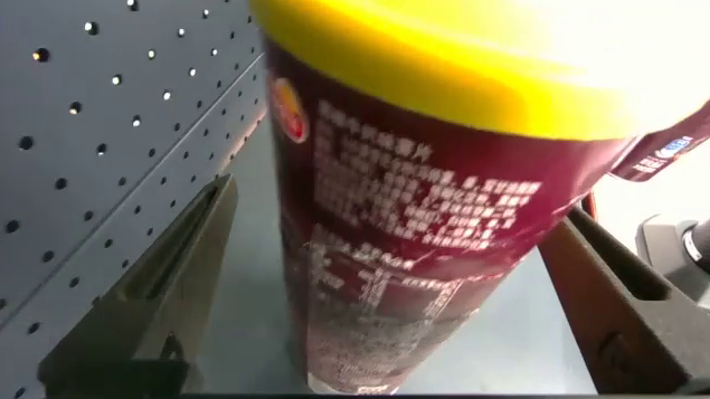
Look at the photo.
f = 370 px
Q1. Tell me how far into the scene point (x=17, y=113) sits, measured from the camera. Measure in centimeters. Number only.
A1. 14.3

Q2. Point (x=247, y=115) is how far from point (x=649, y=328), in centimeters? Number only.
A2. 29.9

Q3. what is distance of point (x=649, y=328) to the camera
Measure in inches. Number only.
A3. 2.7

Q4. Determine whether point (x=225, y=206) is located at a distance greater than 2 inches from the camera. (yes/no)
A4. yes

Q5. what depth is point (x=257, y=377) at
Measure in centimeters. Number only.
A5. 19.8

